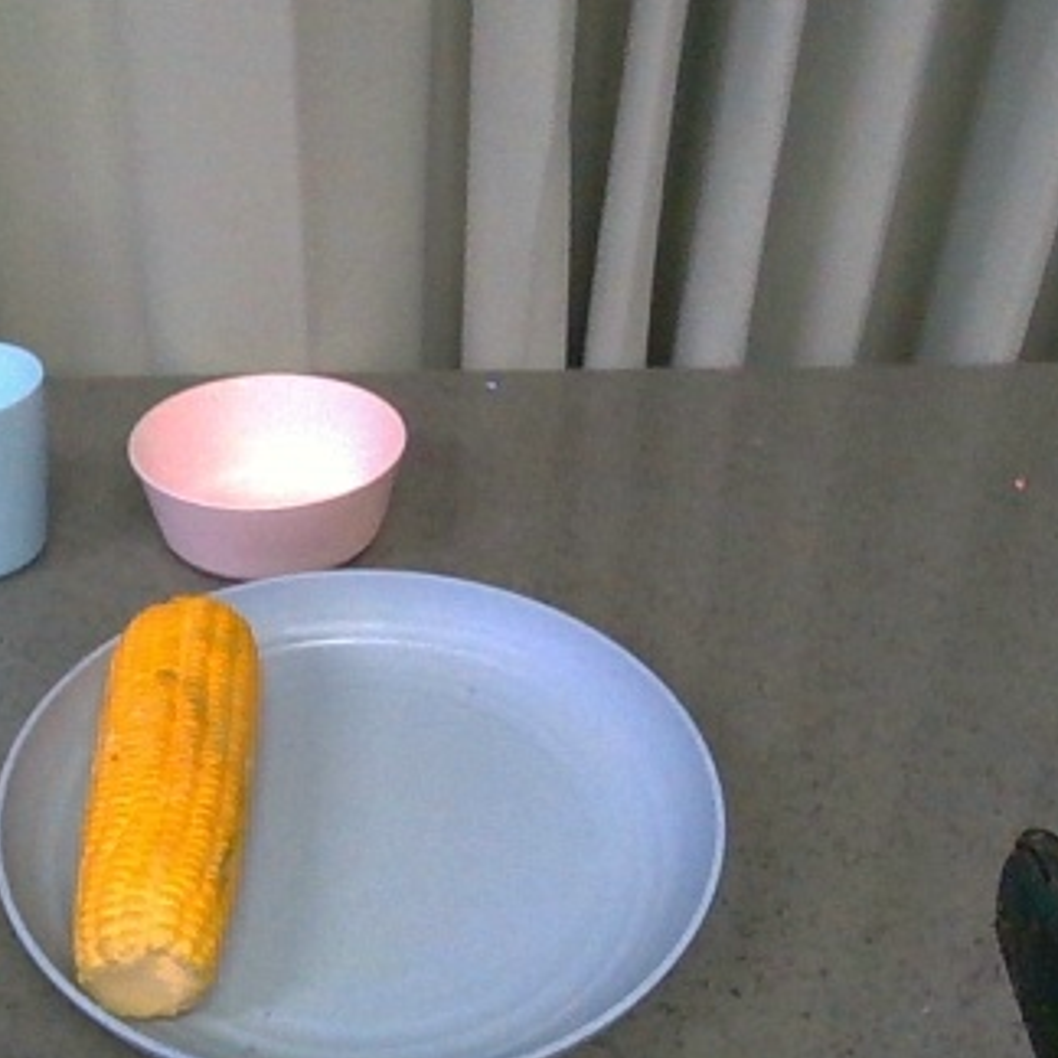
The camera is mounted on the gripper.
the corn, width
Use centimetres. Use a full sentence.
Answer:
The real-world width of the corn is close to 4.4 centimeters.
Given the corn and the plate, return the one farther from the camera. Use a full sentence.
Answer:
Between the corn and the plate, the one lying at greater depth is the plate.
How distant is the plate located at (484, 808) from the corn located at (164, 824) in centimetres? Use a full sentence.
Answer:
The segment joining the corn located at (164, 824) and the plate located at (484, 808) has a length of 11.5 centimeters.
